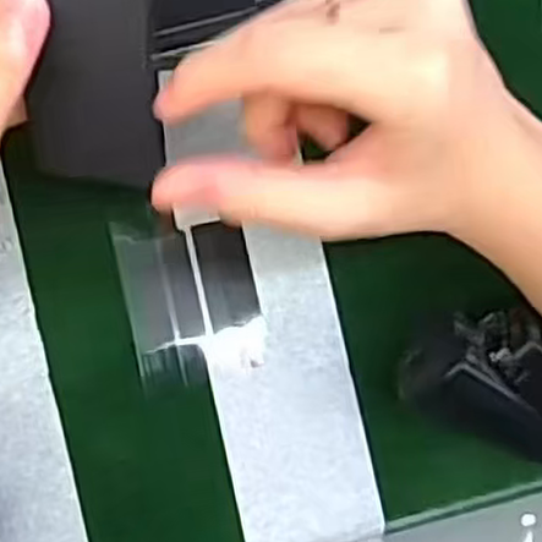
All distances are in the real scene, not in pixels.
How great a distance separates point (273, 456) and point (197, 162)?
0.134m

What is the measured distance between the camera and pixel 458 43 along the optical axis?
242mm

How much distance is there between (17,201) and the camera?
0.335m

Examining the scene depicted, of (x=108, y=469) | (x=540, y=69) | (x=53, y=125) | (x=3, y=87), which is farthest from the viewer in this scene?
(x=540, y=69)

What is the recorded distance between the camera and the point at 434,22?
239 millimetres

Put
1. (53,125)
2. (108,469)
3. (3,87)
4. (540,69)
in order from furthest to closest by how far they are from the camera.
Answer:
(540,69) > (108,469) > (53,125) > (3,87)

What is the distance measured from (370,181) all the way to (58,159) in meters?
0.100

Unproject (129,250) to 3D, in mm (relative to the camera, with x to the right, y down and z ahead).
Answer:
(-52, -8, 337)

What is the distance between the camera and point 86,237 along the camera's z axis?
336mm

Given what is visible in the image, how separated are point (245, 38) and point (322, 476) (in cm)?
17.5

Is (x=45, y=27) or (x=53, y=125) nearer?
(x=45, y=27)

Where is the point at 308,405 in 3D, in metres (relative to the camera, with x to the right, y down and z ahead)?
(0.014, 0.050, 0.344)

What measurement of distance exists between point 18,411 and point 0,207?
2.94 inches

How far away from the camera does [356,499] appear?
0.343m

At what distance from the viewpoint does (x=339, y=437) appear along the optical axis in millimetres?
344

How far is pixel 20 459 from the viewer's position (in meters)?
0.325

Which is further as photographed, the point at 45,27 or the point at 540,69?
the point at 540,69

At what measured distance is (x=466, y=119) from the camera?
0.261 meters

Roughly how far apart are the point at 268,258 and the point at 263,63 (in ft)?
0.404

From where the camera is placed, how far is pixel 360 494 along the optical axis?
1.126 ft

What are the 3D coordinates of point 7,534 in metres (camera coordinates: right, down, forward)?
(-0.094, 0.094, 0.323)

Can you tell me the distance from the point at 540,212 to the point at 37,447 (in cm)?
18.7
